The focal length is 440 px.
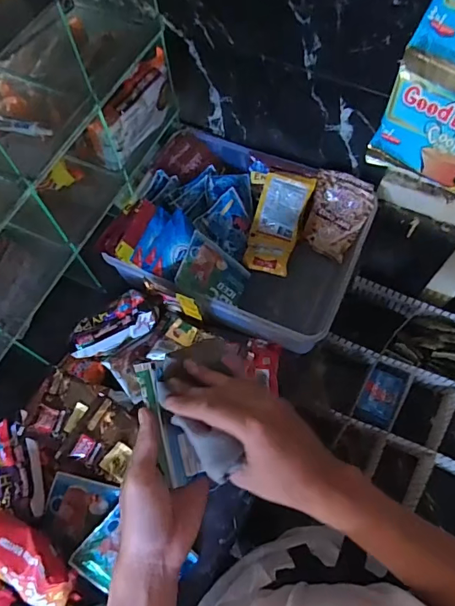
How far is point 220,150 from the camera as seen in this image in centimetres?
68.1

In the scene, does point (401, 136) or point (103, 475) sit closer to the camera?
point (401, 136)

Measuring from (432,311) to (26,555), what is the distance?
67.4 centimetres

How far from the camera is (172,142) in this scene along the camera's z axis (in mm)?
658

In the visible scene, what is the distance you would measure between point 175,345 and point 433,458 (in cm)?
42.8

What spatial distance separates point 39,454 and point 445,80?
1.694ft

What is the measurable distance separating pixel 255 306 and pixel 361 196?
21.6 cm

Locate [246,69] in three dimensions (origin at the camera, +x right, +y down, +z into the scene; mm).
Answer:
(25, -309, 579)

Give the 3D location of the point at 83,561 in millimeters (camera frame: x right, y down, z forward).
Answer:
(-152, 274, 463)

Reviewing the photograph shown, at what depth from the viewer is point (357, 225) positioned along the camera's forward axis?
0.624 metres

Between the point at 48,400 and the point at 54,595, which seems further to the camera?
the point at 48,400

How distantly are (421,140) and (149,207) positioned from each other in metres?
0.377

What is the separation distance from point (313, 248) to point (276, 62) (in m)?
0.262

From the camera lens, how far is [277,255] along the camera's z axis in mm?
654

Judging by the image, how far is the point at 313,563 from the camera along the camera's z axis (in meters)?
0.437

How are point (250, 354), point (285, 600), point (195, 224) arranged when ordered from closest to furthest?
point (285, 600)
point (250, 354)
point (195, 224)

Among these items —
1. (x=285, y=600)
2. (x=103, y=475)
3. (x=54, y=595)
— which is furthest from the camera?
(x=103, y=475)

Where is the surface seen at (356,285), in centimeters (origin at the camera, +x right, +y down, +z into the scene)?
(23.6, -3.2, 79.9)

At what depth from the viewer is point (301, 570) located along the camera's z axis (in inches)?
16.90

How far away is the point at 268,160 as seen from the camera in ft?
2.195

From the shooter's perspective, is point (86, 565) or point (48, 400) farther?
point (48, 400)

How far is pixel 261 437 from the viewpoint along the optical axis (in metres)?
0.361

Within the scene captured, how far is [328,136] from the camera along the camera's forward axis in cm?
59.6
